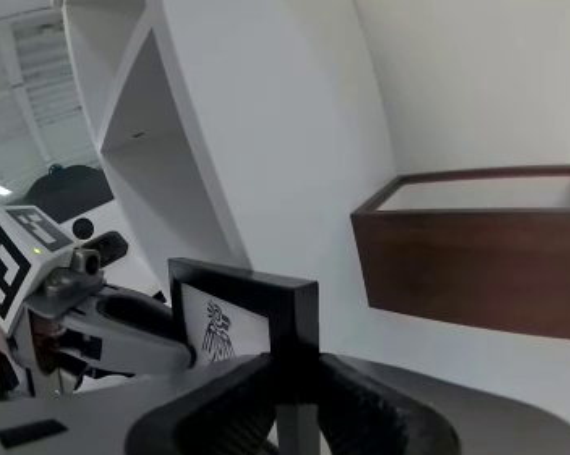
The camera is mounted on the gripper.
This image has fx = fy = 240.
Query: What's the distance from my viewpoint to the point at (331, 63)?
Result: The camera is 17.7 cm from the point at (331, 63).
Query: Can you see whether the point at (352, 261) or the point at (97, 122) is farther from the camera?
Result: The point at (97, 122), by depth.
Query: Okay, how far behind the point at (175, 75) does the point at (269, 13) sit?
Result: 3.1 cm more distance.
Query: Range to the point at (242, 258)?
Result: Maybe 12.7 cm.
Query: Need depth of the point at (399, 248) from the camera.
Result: Roughly 17.3 cm from the viewpoint.
